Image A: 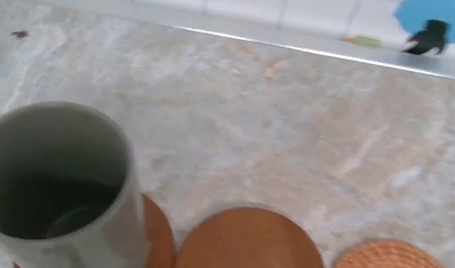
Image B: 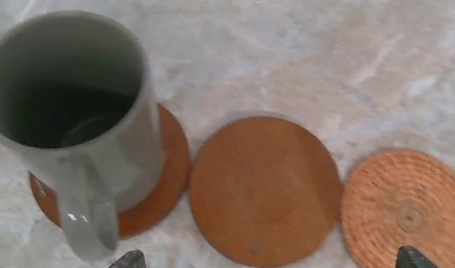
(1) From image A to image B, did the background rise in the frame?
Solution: Yes
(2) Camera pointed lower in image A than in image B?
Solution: No
